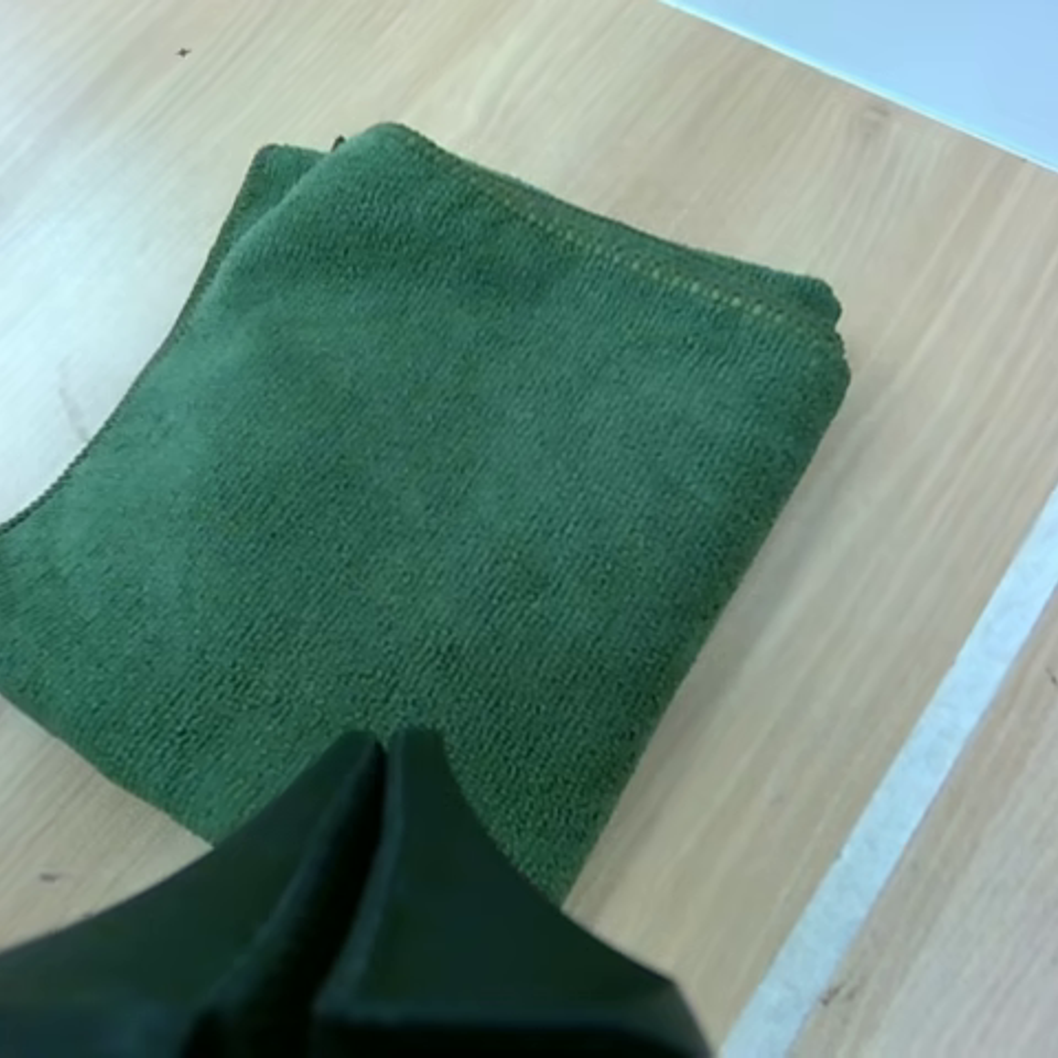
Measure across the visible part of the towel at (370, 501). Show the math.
Physical size ≈ 19.8 cm
Edge pixels: (188, 827), (543, 195)
Size in pixels = √((543 − 188)² + (827 − 195)²) = 725 px
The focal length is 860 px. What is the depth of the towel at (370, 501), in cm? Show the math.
Distance = focal length × physical size / size in pixels = 860 × 19.8 / 725 = 23.5 cm
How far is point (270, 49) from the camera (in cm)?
32.0
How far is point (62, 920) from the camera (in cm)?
21.4
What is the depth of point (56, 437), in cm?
26.6
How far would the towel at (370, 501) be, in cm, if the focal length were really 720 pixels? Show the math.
Distance = focal length × physical size / size in pixels = 720 × 19.8 / 725 = 19.7 cm
